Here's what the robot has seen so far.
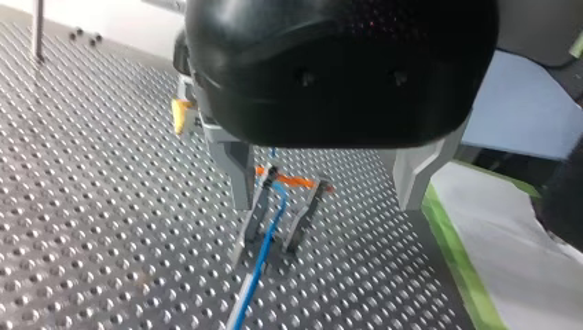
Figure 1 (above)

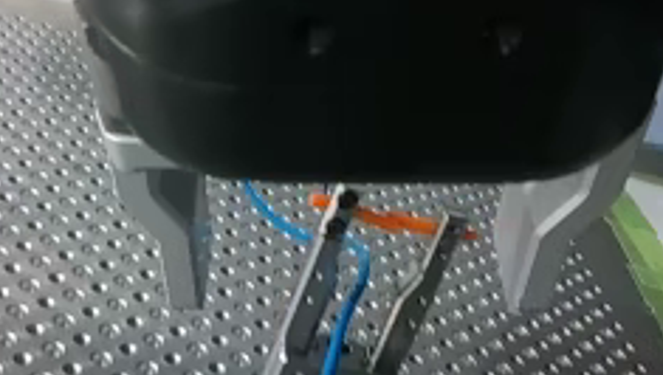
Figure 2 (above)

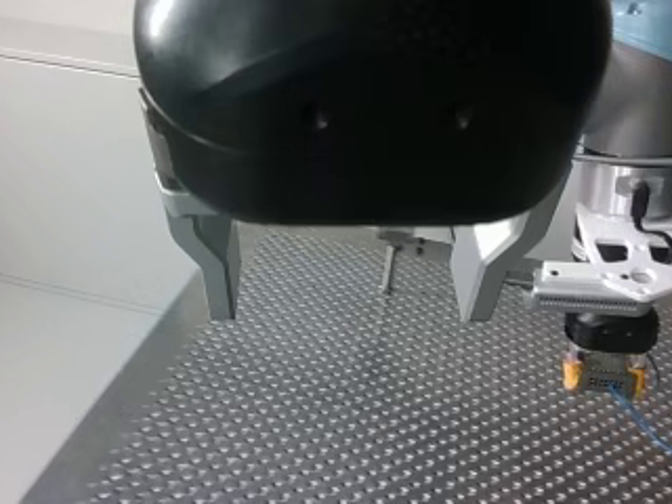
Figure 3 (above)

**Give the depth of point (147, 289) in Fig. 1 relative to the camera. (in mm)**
~316 millimeters

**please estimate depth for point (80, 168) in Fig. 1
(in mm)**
~408 millimeters

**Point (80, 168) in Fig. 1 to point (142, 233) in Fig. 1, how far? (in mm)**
~106 millimeters

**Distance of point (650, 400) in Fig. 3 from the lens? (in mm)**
~720 millimeters

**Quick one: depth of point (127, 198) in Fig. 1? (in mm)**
~395 millimeters

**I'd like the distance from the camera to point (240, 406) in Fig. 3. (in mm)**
~645 millimeters

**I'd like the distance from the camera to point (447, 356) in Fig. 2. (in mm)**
~438 millimeters

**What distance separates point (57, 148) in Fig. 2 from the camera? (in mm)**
~507 millimeters

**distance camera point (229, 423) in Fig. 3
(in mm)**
~625 millimeters

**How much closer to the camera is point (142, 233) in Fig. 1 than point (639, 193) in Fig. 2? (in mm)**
394 millimeters

